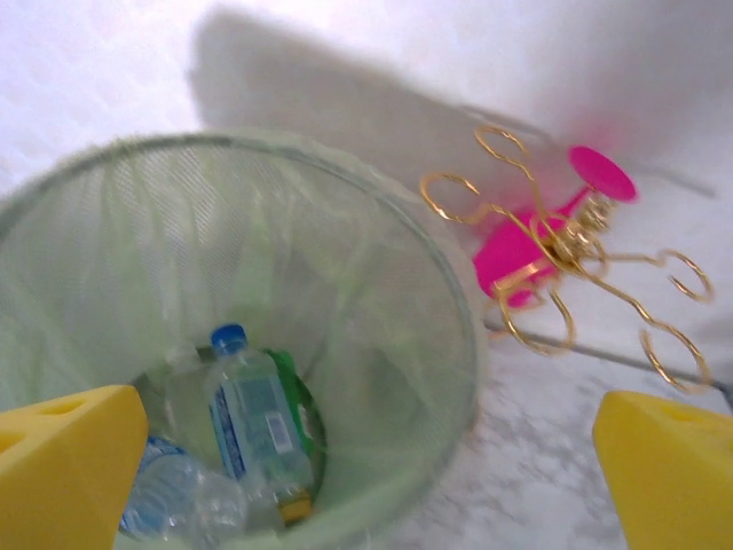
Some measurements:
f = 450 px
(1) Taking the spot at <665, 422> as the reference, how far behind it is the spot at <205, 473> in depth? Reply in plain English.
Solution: Behind the spot at <665, 422>, at a greater camera distance, sits the spot at <205, 473>, by 28.5 cm.
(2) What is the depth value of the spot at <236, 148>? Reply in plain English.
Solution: Along the camera's viewing axis, the spot at <236, 148> is 31.2 cm out.
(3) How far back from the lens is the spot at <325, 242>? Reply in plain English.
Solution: The estimated depth of the spot at <325, 242> from the camera is 35.7 cm.
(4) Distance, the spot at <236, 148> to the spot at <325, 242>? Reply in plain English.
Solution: The spot at <325, 242> lies at a distance from the spot at <236, 148> of about 9.7 cm.
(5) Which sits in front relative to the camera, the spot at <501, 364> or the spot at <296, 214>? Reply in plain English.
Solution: When the spot at <501, 364> and the spot at <296, 214> are compared by distance to the camera, the closer is the spot at <296, 214>.
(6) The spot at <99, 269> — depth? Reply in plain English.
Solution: From the lens, the spot at <99, 269> is about 30.0 cm away.
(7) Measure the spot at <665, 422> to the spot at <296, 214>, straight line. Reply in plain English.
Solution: The distance from the spot at <665, 422> to the spot at <296, 214> is 30.0 cm.
